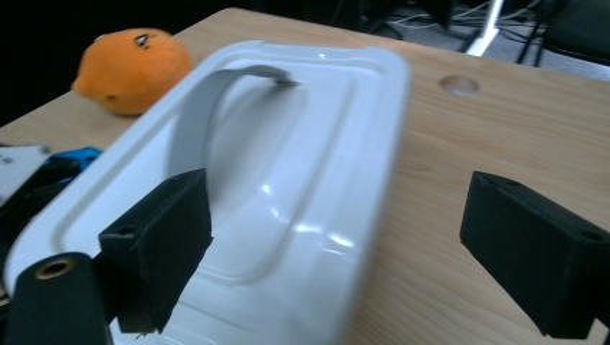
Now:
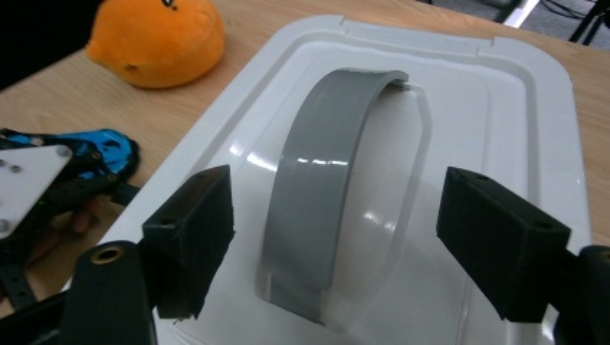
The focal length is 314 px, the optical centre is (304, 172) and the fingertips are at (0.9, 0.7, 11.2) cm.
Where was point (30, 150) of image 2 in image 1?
[19, 147]
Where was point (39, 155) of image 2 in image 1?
[24, 153]
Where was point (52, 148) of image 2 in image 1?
[34, 148]
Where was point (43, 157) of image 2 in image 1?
[27, 154]
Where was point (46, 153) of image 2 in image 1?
[29, 151]
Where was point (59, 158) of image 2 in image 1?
[40, 156]
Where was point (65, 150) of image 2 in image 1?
[45, 148]
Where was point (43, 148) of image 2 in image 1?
[29, 147]
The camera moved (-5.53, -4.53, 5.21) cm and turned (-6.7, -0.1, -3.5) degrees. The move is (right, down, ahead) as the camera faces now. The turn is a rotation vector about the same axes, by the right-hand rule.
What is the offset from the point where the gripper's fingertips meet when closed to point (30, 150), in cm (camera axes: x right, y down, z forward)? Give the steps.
In image 1: (19, 147)
Lens distortion: small
With the camera's turn undone = (19, 147) rotated by (6.7, 0.1, 3.5) degrees = (18, 92)
Shift in y = 92 - 150 = -58 px
Pixels from centre = 92 - 172 = -80 px
Depth = (focal length · move down - pixels from centre · move ahead) / shift = (314 · (-4.53) - (-80) · 5.21) / (-58) = (-1422.42 - (-416.8)) / (-58) = -1005.62 / (-58) = 17.3 cm
Right of the camera ≈ -15.3 cm
Down from the camera ≈ -1.2 cm
From the fingertips = (right, down, depth) - fingertips = (-15.3, -1.2, 17.3) - (0.9, 0.7, 11.2) = (-16.2, -1.9, 6.1) cm
If I closed now, would that point be between the fingertips? no
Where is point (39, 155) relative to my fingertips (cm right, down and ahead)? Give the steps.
In image 1: (24, 153)
Lens distortion: small
With the camera's turn undone = (24, 153) rotated by (6.7, 0.1, 3.5) degrees = (23, 98)
Shift in y = 98 - 155 = -57 px
Pixels from centre = 98 - 172 = -74 px
Depth = (focal length · move down - pixels from centre · move ahead) / shift = (314 · (-4.53) - (-74) · 5.21) / (-57) = (-1422.42 - (-385.54)) / (-57) = -1036.88 / (-57) = 18.2 cm
Right of the camera ≈ -15.6 cm
Down from the camera ≈ -0.9 cm
From the fingertips = (right, down, depth) - fingertips = (-15.6, -0.9, 18.2) - (0.9, 0.7, 11.2) = (-16.5, -1.6, 7.0) cm
If I closed now, would that point be between the fingertips? no
